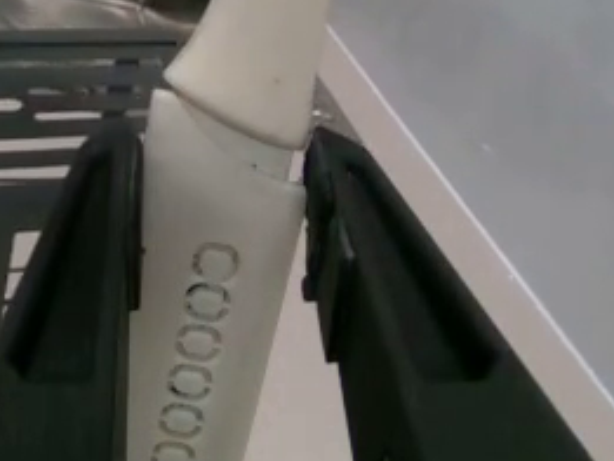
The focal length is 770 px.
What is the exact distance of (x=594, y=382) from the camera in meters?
0.636

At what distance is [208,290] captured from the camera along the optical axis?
115mm

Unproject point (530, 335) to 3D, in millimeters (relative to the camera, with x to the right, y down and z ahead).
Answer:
(170, 80, 651)

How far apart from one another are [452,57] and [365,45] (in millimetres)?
188

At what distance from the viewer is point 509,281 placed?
2.282ft

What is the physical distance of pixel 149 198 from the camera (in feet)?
0.358

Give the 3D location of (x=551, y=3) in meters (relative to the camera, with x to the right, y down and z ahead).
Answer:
(0.212, -0.202, 0.715)

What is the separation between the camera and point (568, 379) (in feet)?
2.085

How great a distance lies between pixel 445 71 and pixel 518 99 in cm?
12.5

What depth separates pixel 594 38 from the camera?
669 mm

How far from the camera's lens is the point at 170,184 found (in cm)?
10.8

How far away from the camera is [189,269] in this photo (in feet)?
0.367

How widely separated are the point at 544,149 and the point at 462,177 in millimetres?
114

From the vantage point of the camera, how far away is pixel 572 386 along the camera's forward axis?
0.632m

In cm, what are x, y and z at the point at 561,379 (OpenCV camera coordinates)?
(18.6, 11.1, 63.4)
